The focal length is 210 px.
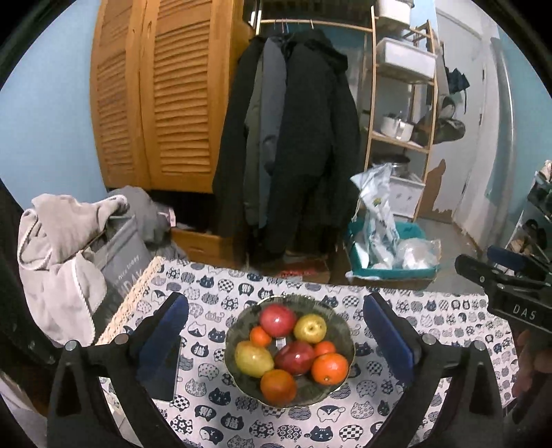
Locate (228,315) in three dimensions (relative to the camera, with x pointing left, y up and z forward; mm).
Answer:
(105, -189, 451)

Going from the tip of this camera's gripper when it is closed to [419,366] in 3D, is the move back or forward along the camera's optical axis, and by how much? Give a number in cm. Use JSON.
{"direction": "back", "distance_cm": 7.9}

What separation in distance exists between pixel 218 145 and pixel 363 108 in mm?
750

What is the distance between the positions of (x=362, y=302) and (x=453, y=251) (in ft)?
4.708

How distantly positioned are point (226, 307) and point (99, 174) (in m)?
1.024

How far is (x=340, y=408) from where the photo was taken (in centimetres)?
26.7

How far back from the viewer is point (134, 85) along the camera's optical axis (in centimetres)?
54.1

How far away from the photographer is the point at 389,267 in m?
0.634

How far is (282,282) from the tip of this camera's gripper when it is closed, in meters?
0.394

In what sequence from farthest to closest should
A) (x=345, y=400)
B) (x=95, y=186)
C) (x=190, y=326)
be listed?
(x=95, y=186) → (x=190, y=326) → (x=345, y=400)

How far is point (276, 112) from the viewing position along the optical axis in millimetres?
528

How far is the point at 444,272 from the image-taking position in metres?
1.052

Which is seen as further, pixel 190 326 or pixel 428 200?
pixel 428 200

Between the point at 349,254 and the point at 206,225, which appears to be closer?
the point at 349,254

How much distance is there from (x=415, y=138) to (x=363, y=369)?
0.981m

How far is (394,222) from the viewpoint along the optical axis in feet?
2.610

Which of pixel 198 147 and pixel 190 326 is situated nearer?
pixel 190 326

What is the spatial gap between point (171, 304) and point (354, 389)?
37.9 centimetres

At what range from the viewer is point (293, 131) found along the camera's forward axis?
0.534 meters

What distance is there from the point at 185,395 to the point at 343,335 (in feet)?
1.079

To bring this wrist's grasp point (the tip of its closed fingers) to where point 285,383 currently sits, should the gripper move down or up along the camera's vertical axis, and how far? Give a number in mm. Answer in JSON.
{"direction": "down", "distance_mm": 201}

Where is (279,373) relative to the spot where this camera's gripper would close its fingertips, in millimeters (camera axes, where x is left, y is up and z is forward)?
(-8, -194, 161)

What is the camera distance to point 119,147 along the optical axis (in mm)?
719

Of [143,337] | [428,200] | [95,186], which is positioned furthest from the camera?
[428,200]

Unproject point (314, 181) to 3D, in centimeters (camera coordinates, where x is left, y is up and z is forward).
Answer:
(-11.7, 15.0, 60.5)

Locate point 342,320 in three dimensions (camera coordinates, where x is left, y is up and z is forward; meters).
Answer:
(-0.135, -0.176, 0.384)

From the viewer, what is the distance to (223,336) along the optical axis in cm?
41.0
